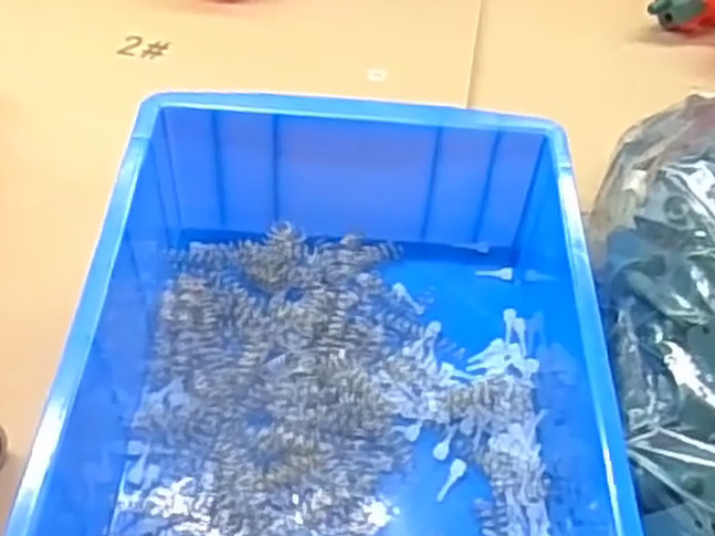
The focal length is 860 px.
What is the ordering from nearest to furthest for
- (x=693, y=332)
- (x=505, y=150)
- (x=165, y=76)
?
(x=693, y=332)
(x=505, y=150)
(x=165, y=76)

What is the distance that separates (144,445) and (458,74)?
36.1 centimetres

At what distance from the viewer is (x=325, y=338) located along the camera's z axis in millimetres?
405

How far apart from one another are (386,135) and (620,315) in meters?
0.146

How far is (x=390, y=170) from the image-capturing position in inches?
17.33

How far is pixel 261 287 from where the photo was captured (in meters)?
0.428

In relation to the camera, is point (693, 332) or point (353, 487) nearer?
point (693, 332)

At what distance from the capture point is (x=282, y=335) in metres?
0.405

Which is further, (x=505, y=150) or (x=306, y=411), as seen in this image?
(x=505, y=150)

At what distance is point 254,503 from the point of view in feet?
1.172

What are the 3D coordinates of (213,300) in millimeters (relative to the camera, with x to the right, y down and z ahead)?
(-69, 16, 418)

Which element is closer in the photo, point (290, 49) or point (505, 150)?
point (505, 150)

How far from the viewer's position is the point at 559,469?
371mm

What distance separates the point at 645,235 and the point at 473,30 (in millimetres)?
327

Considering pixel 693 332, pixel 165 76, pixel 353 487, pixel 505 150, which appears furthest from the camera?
pixel 165 76

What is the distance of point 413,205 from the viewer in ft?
1.490

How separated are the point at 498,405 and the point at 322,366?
84 mm

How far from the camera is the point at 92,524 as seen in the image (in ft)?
1.140

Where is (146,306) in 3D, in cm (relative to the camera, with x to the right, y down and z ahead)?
(-9.8, 1.8, 40.4)

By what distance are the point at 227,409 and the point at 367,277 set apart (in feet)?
0.343

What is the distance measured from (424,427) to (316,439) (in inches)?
2.01

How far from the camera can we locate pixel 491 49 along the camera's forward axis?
639 millimetres

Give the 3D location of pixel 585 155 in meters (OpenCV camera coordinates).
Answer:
(0.148, -0.073, 0.548)
